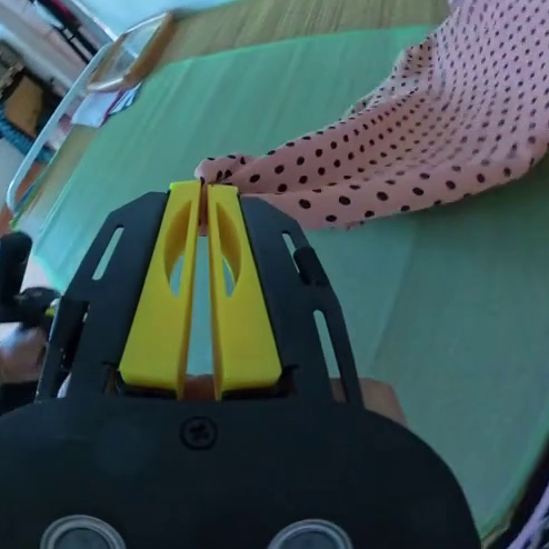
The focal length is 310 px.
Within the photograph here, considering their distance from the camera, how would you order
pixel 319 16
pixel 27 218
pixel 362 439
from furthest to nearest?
pixel 27 218 → pixel 319 16 → pixel 362 439

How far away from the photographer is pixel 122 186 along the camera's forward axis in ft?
3.054

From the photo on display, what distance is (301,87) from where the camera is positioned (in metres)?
0.692

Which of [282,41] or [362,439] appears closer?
[362,439]

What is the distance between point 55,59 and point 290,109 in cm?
318.9

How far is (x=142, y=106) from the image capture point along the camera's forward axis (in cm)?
106.3

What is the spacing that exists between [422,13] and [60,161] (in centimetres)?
170.4

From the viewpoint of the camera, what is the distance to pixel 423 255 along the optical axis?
1.607 feet

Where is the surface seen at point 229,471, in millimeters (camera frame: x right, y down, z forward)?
(-6, 34, 50)

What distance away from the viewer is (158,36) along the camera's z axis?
111.3cm

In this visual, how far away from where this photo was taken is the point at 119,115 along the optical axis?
1.139m

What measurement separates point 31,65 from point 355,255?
3950mm

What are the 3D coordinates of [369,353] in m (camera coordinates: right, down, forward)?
(0.148, 0.125, 0.486)

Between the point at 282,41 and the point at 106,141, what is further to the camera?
the point at 106,141

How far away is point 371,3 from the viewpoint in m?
0.644

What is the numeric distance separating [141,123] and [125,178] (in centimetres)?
25.7

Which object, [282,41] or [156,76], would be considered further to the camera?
[156,76]

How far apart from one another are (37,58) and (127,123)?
8.519 feet

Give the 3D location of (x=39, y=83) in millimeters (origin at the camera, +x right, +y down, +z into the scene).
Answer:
(-2758, -2167, 2505)

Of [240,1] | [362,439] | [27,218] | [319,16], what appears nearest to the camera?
[362,439]

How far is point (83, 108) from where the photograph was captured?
52.76 inches

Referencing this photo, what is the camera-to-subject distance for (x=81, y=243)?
94.0cm

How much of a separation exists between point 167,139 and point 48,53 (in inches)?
110.97
